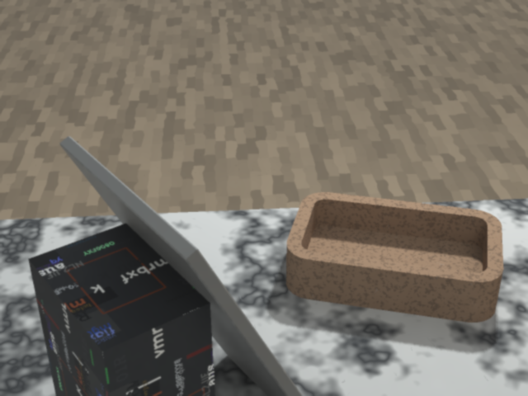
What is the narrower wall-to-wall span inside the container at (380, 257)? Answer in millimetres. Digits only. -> 55
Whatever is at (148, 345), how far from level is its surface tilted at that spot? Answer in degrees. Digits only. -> 90
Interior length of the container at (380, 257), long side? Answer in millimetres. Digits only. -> 100
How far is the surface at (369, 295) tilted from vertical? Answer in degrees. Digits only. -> 0
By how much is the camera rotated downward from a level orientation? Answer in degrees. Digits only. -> 32
